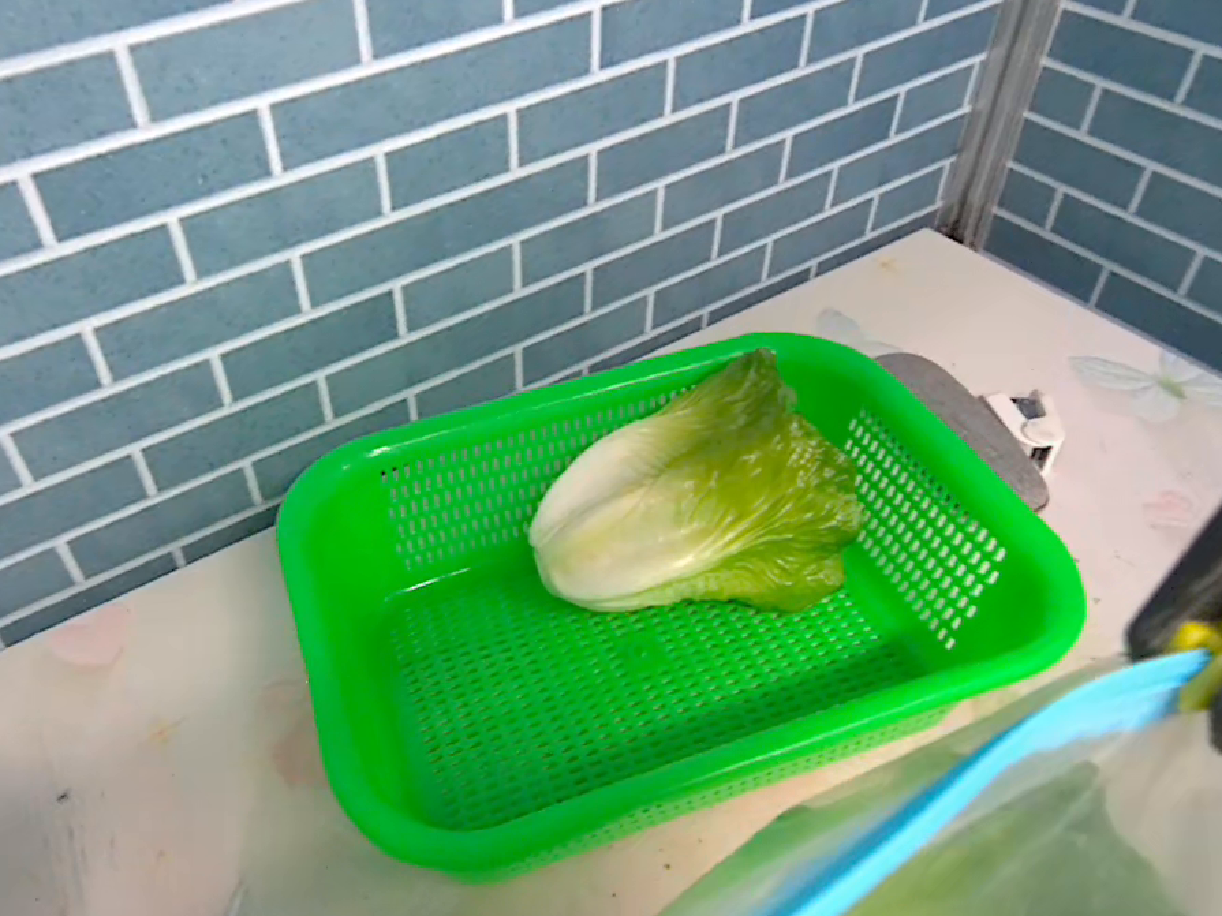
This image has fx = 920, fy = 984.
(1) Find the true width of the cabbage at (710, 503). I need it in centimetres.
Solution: 11.4
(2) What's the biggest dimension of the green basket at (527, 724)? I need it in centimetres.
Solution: 36.5
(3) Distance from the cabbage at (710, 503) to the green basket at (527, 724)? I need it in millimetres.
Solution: 153
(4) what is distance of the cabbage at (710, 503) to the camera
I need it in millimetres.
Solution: 505
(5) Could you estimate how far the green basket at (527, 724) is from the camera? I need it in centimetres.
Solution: 51.5
